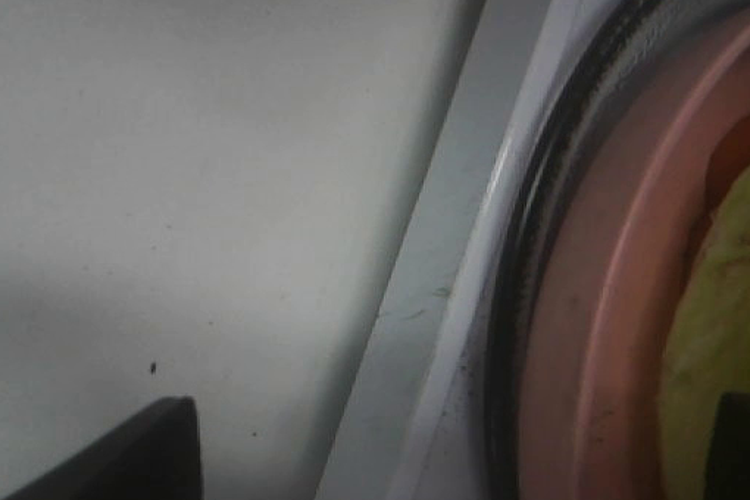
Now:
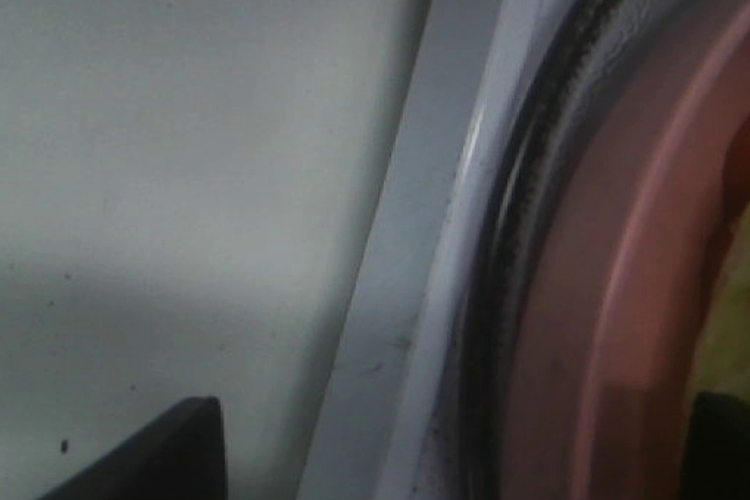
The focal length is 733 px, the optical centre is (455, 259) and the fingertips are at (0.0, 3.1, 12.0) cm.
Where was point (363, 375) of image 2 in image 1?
[407, 319]
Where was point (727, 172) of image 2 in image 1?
[709, 173]
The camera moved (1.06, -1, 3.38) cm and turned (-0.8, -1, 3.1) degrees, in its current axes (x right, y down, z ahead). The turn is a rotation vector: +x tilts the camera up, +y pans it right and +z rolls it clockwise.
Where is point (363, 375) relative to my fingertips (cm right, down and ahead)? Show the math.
Same point in image 1: (407, 319)
Lens distortion: small
Corrected for the turn = (407, 319) rotated by (0.8, 1, -3.1) degrees = (423, 311)
Parallax in y = 311 - 375 = -64 px
Pixels from centre = 311 - 259 = 52 px
Depth = (focal length · move down - pixels from centre · move ahead) / parallax = (733 · (-1) - 52 · 3.38) / (-64) = (-733 - 175.76) / (-64) = -908.76 / (-64) = 14.2 cm
Right of the camera = (x - centre x) · depth / focal length = (363 - 455) · 14.2 / 733 = -1.8 cm
Down from the camera = (y - centre y) · depth / focal length = (375 - 259) · 14.2 / 733 = 2.2 cm
From the fingertips = (right, down, depth) - fingertips = (-1.8, 2.2, 14.2) - (0.0, 3.1, 12.0) = (-1.8, -0.9, 2.2) cm
Is that point where the fingertips would close? no
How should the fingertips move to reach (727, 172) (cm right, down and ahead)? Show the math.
Same point in image 1: (709, 173)
Lens distortion: small
Corrected for the turn = (709, 173) rotated by (0.8, 1, -3.1) degrees = (719, 148)
Parallax in y = 148 - 172 = -24 px
Pixels from centre = 148 - 259 = -111 px
Depth = (focal length · move down - pixels from centre · move ahead) / parallax = (733 · (-1) - (-111) · 3.38) / (-24) = (-733 - (-375.18)) / (-24) = -357.82 / (-24) = 14.9 cm
Right of the camera = (x - centre x) · depth / focal length = (727 - 455) · 14.9 / 733 = 5.5 cm
Down from the camera = (y - centre y) · depth / focal length = (172 - 259) · 14.9 / 733 = -1.8 cm
From the fingertips = (right, down, depth) - fingertips = (5.5, -1.8, 14.9) - (0.0, 3.1, 12.0) = (5.5, -4.9, 2.9) cm
Is that point where the fingertips would close? no
